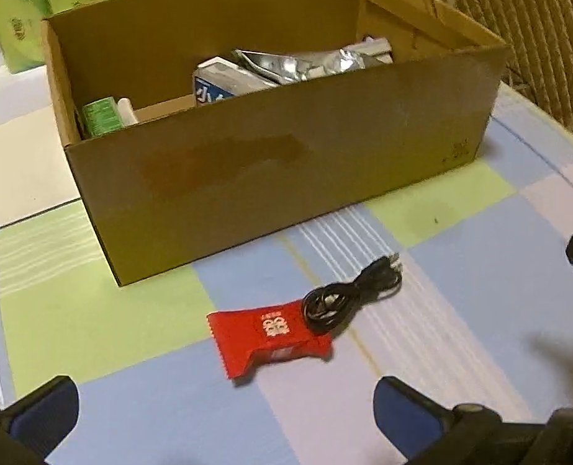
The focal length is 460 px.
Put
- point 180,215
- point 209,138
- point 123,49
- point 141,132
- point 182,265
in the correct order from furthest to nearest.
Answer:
point 123,49 → point 182,265 → point 180,215 → point 209,138 → point 141,132

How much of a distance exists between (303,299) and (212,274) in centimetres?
6.8

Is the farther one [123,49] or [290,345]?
[123,49]

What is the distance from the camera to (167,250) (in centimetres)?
30.0

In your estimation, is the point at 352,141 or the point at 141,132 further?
the point at 352,141

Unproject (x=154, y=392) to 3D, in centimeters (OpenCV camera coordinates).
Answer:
(-7.7, 9.5, 25.6)

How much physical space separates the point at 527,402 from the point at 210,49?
410mm

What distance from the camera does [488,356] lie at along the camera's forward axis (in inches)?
11.06

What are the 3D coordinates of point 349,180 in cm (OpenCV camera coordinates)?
(4.6, -3.8, 33.9)

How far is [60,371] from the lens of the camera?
0.26 metres

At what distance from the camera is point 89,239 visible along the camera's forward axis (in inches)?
13.10

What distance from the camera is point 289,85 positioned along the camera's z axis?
0.25 meters

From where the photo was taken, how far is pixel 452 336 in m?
0.29

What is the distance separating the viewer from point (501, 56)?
31.9 cm

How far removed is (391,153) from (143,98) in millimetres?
251

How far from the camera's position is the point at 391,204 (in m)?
0.37

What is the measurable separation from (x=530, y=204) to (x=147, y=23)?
0.38 meters
